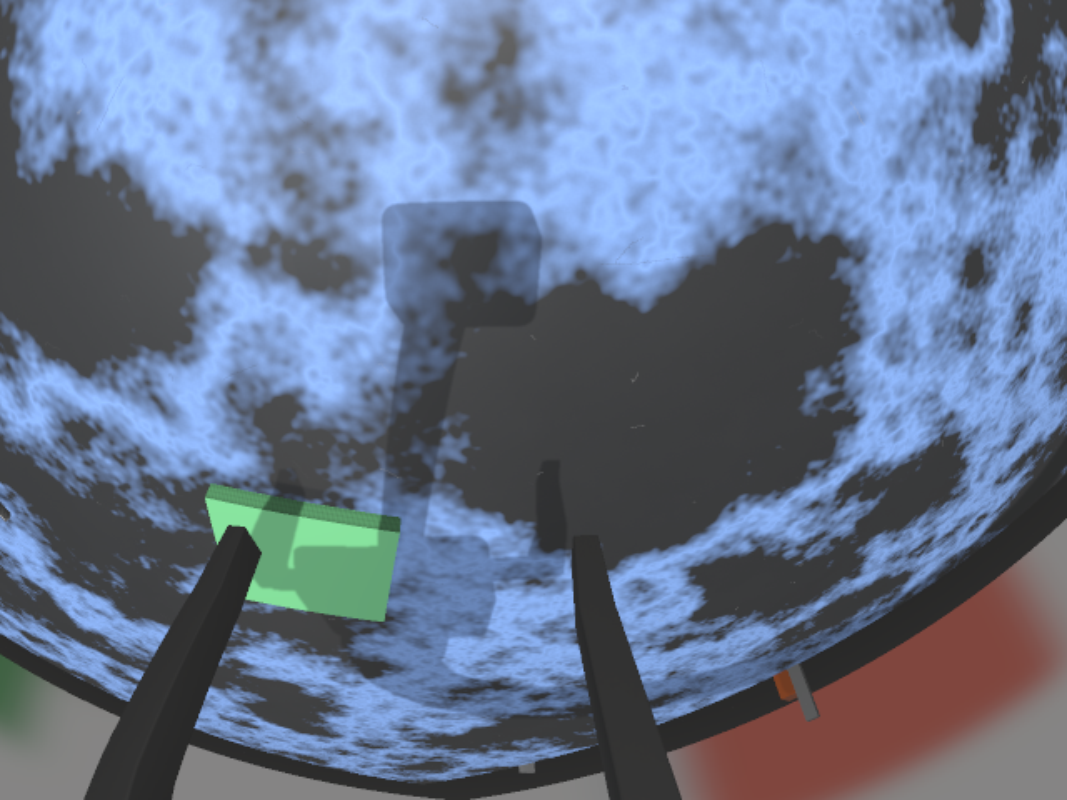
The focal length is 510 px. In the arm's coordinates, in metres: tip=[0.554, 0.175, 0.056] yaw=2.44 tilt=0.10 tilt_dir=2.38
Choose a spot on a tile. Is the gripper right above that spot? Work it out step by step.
Tile: pixel (312, 552)
Spot straight below the gripper: (411, 422)
Offset right in the picture ≈ -0.049 m
Offset up in the picture ≈ -0.056 m
Picture right, in the arm's axes = (cos(yaw), sin(yaw)) = (cos(2.44), sin(2.44)) = (-0.764, 0.645)
Picture up, in the arm's axes = (-sin(yaw), cos(yaw)) = (-0.645, -0.764)
Move = offset right × picture right + offset up × picture up = -0.049 × (-0.764, 0.645) + (-0.056) × (-0.645, -0.764) = (0.074, 0.011) m
Target = tip + move = (0.554, 0.175) + (0.074, 0.011) = (0.628, 0.186) m
Distance to move = √(0.074² + 0.011²) = 0.075 m
Lined up (within 0.02 m)? 0.075 ≥ 0.02, so no
